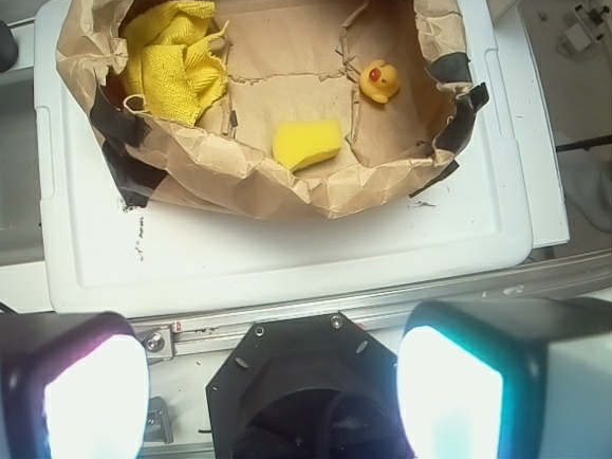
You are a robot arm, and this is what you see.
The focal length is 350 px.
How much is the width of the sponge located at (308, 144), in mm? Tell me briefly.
35 mm or so.
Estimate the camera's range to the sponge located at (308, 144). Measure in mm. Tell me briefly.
266 mm or so.
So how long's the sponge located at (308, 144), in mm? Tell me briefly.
Maybe 54 mm.
